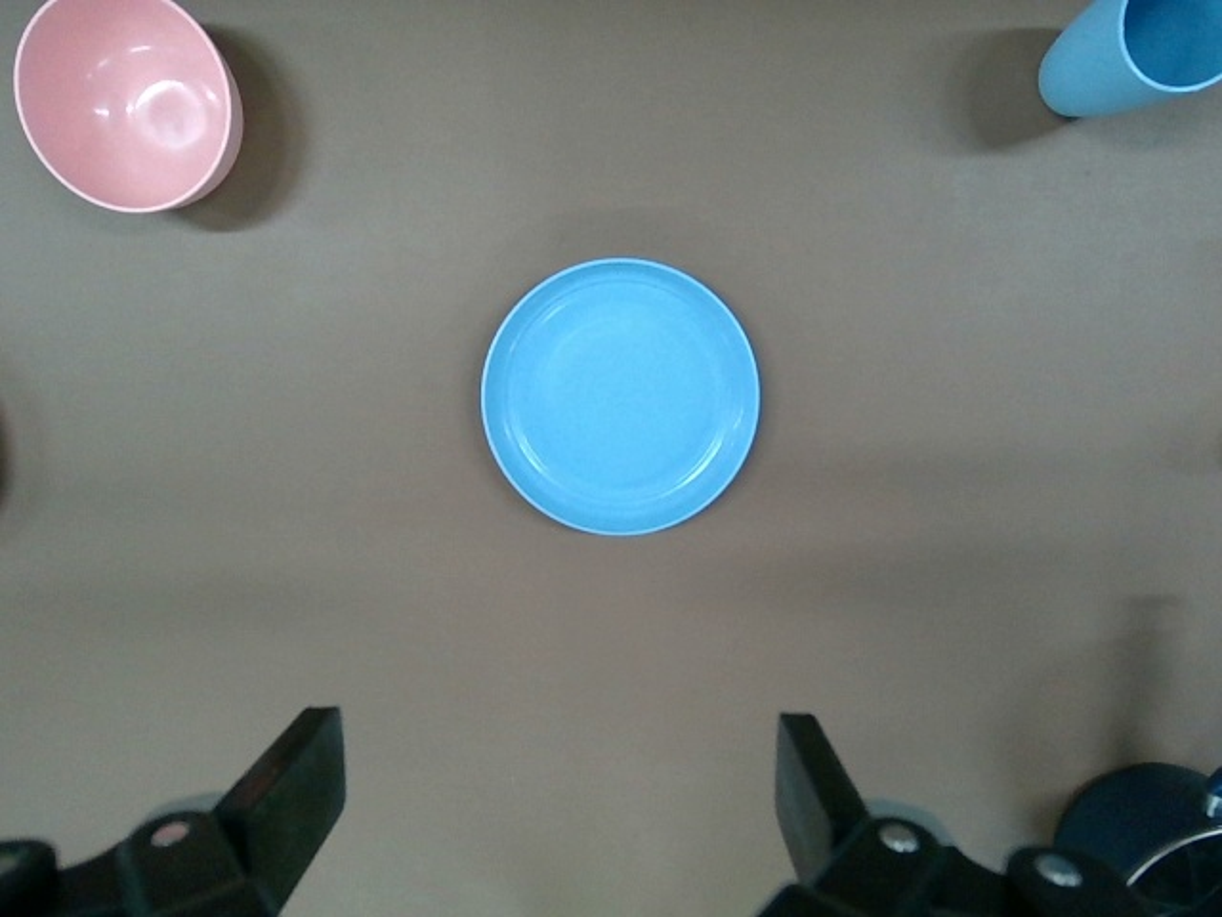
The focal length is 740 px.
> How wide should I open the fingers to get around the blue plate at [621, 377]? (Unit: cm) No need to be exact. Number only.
20
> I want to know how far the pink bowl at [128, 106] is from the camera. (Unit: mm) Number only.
499
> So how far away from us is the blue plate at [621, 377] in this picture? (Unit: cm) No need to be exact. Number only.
54
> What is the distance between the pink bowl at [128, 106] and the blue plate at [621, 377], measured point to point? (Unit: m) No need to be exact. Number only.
0.38
